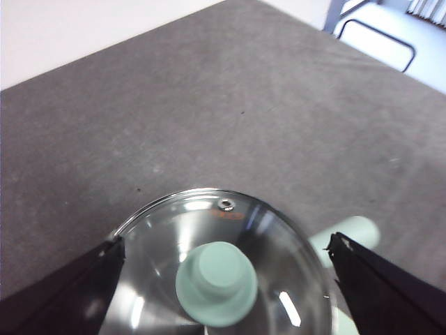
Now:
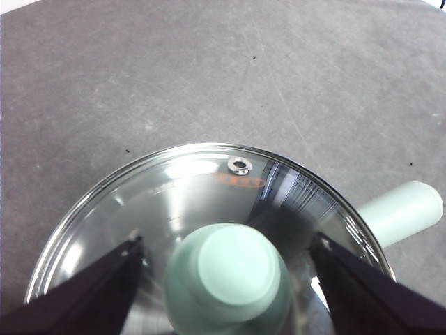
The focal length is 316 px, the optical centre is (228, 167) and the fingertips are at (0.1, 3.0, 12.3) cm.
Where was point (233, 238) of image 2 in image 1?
[219, 248]
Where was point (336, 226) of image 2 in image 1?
[292, 246]
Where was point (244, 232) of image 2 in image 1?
[226, 245]
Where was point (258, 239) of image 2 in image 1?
[234, 249]
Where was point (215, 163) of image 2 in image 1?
[209, 202]
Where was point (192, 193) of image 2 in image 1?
[193, 224]
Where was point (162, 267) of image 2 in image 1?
[174, 273]
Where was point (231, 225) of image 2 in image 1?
[218, 241]
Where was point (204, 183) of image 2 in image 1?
[201, 217]
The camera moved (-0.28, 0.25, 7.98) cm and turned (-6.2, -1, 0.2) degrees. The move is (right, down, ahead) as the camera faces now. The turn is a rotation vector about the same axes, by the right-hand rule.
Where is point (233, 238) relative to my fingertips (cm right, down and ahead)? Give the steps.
Same point in image 1: (219, 248)
Lens distortion: small
With the camera's turn undone = (219, 248) rotated by (6.2, 1, -0.2) degrees = (225, 212)
Shift in y = 212 − 238 = -26 px
Pixels from centre = 212 − 167 = 45 px
Depth = (focal length × move down − pixels from centre × move ahead) / shift = (316 × 0.25 − 45 × 7.98) / (-26) = (79 − 359.1) / (-26) = -280.1 / (-26) = 10.8 cm
Right of the camera = (x − centre x) × depth / focal length = (233 − 228) × 10.8 / 316 = 0.2 cm
Down from the camera = (y − centre y) × depth / focal length = (238 − 167) × 10.8 / 316 = 2.4 cm
From the fingertips = (right, down, depth) − fingertips = (0.2, 2.4, 10.8) − (0.1, 3.0, 12.3) = (0.1, -0.6, -1.5) cm
Is that point where the fingertips would close? maybe
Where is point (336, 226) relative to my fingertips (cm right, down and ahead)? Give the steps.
Same point in image 1: (292, 246)
Lens distortion: small
With the camera's turn undone = (292, 246) rotated by (6.2, 1, -0.2) degrees = (297, 210)
Shift in x = 297 − 336 = -39 px
Pixels from centre = 297 − 228 = 69 px
Depth = (focal length × move right − pixels from centre × move ahead) / shift = (316 × (-0.28) − 69 × 7.98) / (-39) = (-88.48 − 550.62) / (-39) = -639.1 / (-39) = 16.4 cm
Right of the camera = (x − centre x) × depth / focal length = (336 − 228) × 16.4 / 316 = 5.6 cm
Down from the camera = (y − centre y) × depth / focal length = (226 − 167) × 16.4 / 316 = 3.1 cm
From the fingertips = (right, down, depth) − fingertips = (5.6, 3.1, 16.4) − (0.1, 3.0, 12.3) = (5.5, 0.1, 4.1) cm
Is that point where the fingertips would close? no
